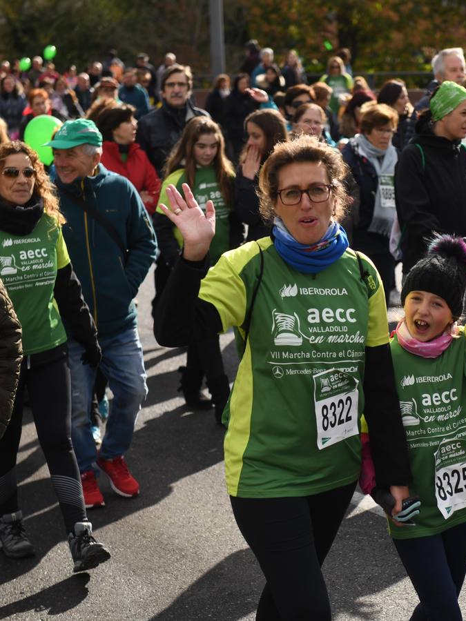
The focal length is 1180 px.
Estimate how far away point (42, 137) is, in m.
8.141
